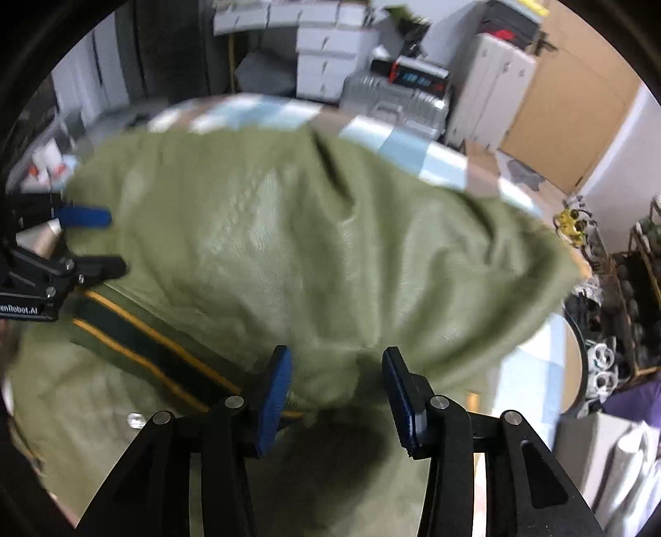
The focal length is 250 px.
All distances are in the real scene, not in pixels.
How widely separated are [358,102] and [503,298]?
1033mm

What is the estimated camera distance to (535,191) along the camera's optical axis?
42.28 inches

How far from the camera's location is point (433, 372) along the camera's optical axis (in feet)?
0.398

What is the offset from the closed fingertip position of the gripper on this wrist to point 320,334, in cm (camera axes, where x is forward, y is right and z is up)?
(-0.1, -1.0, 1.2)

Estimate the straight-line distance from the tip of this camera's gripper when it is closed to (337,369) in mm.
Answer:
8

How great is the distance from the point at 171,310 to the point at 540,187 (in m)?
1.773

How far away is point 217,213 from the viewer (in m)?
0.128

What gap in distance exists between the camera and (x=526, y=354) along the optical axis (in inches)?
6.84

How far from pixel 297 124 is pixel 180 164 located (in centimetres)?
21.0

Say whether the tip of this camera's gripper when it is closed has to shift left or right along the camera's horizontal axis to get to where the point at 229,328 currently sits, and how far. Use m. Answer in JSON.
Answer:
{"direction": "left", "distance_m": 0.060}

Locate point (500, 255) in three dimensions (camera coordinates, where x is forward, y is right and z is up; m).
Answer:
(0.143, 0.105, 0.020)

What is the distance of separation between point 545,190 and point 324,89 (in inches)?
56.27

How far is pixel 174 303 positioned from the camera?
0.129 meters

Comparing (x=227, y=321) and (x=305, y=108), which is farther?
(x=305, y=108)

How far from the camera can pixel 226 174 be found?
0.131m

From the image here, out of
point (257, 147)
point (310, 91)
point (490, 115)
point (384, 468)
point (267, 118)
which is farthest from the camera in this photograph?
point (310, 91)

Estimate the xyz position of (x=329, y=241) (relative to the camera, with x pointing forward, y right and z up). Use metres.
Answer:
(0.129, -0.005, 0.022)

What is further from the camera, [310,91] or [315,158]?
[310,91]

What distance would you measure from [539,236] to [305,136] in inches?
6.97

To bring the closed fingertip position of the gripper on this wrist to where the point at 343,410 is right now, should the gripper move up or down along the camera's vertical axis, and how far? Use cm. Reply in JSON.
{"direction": "down", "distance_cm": 2.7}

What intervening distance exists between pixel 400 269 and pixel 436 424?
8.6 cm

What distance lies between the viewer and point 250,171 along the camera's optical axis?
13.2cm

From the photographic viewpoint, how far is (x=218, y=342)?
0.403ft

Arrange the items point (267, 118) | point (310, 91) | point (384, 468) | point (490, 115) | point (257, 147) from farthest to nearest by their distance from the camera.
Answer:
point (310, 91) → point (490, 115) → point (267, 118) → point (257, 147) → point (384, 468)

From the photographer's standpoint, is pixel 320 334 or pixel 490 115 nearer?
pixel 320 334

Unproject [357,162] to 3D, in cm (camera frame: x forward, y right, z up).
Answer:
(14.5, 1.2, 7.6)

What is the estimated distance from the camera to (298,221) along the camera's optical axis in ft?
0.439
